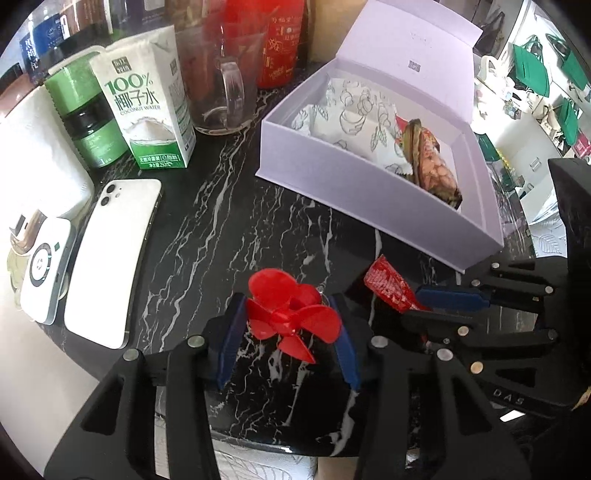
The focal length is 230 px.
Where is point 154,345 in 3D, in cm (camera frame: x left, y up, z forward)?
(9.2, -7.4, 12.2)

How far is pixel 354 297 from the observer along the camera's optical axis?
0.155 metres

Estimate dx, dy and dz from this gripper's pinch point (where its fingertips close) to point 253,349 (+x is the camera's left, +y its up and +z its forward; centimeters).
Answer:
(2.2, -3.8, 0.2)

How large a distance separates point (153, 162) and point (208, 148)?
0.057 m

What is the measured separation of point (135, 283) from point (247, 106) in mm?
192

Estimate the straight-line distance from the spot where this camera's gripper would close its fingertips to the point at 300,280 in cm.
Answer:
2.8

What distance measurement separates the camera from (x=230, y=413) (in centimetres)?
11.0

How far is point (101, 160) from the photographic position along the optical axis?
16.8 centimetres

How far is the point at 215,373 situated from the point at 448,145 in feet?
1.296

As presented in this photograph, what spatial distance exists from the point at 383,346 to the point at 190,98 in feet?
0.746

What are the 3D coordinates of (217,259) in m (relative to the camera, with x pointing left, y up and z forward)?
(0.051, -0.016, 0.156)

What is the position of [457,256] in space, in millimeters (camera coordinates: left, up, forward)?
(-153, -18, 162)

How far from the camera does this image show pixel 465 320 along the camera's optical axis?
9.6 cm

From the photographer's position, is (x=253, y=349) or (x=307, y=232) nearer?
(x=253, y=349)

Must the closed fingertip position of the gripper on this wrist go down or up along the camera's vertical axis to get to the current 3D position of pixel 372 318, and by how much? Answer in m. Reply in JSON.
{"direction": "down", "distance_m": 0.024}

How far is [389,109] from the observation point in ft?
0.701

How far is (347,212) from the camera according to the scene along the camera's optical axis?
18.5 cm

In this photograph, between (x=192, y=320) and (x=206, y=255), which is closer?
(x=192, y=320)

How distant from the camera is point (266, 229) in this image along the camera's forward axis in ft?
0.563

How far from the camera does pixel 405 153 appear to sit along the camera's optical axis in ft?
0.551

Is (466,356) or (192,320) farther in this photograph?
(192,320)

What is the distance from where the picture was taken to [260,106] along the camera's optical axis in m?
0.247

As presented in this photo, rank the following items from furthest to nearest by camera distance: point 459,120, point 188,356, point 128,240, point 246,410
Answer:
point 459,120 → point 128,240 → point 246,410 → point 188,356

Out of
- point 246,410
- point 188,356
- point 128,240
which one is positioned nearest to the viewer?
point 188,356

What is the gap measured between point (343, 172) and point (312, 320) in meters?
0.103

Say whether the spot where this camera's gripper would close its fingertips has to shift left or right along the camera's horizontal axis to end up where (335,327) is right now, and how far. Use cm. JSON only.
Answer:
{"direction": "right", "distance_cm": 2.2}

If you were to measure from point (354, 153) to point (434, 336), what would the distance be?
0.133 metres
